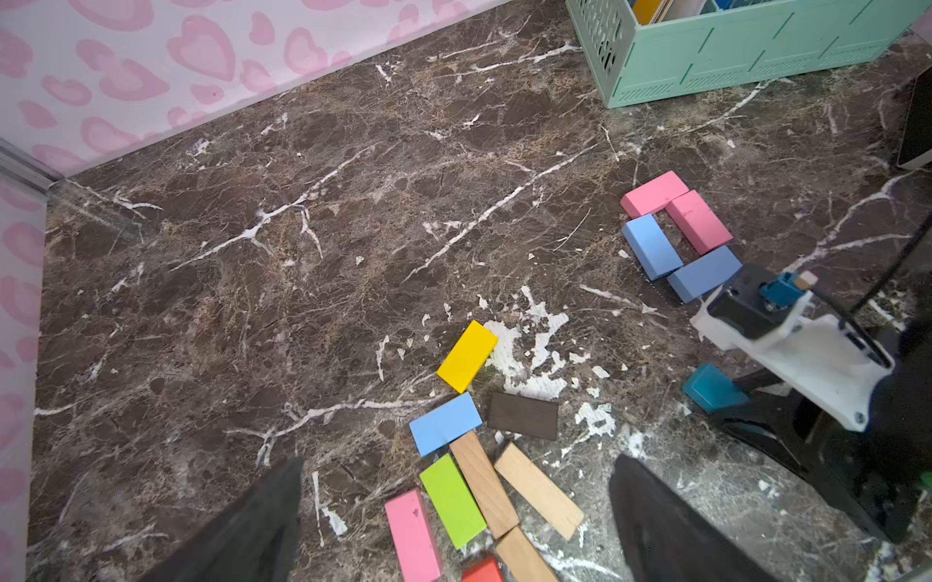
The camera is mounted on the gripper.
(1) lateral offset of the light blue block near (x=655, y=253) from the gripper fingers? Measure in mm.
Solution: right 200 millimetres
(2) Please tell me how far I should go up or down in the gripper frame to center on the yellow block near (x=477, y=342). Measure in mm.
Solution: down 94 millimetres
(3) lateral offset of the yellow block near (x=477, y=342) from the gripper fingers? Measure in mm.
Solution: right 20 millimetres
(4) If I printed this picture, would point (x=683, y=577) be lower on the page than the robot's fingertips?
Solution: yes
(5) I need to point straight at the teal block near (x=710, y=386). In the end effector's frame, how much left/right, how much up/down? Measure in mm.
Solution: right 220 millimetres; down 109 millimetres
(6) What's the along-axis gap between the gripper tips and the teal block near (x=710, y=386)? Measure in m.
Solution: 0.153 metres
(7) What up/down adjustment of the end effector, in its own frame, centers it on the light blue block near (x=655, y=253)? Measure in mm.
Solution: down 29 millimetres
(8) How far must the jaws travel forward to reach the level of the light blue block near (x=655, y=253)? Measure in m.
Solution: 0.244 metres
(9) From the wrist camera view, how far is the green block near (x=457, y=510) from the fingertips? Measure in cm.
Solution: 20.7 centimetres
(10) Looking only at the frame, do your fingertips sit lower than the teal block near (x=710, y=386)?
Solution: yes
